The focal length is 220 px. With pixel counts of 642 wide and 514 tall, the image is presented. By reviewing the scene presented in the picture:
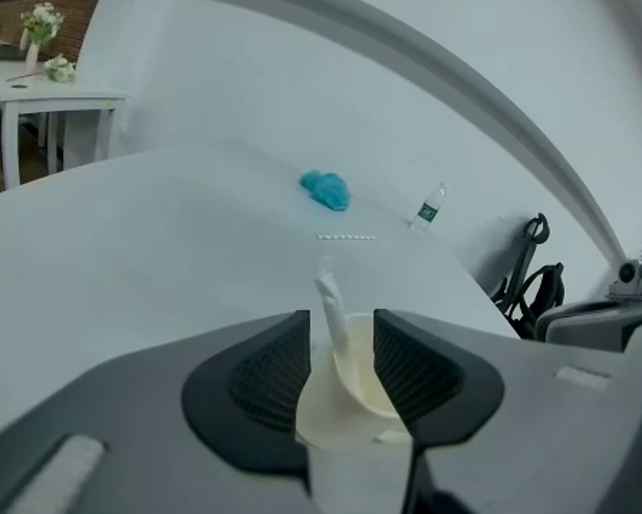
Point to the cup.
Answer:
[351, 424]

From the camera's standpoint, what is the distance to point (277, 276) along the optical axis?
1.020ft

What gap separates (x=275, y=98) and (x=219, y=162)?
1.769ft

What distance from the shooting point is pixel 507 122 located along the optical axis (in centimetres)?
73.0

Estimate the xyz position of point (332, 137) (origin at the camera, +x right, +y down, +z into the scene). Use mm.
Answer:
(47, -542, 882)

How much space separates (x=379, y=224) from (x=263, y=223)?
0.419 meters

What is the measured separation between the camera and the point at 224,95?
80.7 centimetres

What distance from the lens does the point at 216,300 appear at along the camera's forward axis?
23.6 centimetres

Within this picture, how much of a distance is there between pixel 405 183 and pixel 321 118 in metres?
0.515

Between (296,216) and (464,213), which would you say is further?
(464,213)

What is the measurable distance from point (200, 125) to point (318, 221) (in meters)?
0.912

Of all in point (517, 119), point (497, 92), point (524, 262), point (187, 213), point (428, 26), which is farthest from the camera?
point (524, 262)

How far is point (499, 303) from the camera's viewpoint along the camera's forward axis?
1.038 metres

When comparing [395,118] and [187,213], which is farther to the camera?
[395,118]

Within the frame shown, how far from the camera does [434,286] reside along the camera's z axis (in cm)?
48.8

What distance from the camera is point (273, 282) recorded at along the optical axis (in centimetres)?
29.9

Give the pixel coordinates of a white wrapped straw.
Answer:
[329,306]

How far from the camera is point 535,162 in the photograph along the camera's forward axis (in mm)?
815

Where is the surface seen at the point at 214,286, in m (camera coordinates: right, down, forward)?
(-0.124, 0.037, 0.248)
